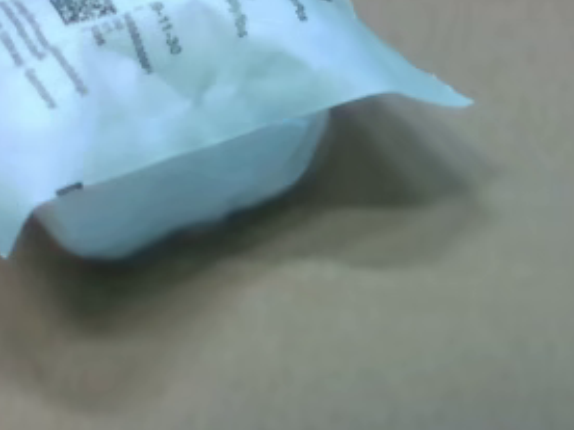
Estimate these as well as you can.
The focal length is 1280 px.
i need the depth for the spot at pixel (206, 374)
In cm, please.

approx. 19.4 cm

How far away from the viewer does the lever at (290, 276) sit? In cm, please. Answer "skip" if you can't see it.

skip

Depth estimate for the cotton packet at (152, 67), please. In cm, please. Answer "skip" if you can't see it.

approx. 19.5 cm

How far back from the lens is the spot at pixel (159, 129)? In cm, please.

approx. 19.3 cm

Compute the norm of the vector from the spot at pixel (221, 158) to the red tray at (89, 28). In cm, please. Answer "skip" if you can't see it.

skip

